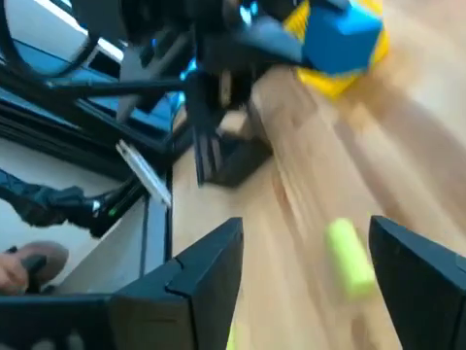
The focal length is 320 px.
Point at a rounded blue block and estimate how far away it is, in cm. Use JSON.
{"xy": [342, 32], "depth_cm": 16.2}
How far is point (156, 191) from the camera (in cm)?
57.8
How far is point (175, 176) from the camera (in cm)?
61.5
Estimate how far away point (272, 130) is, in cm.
46.6
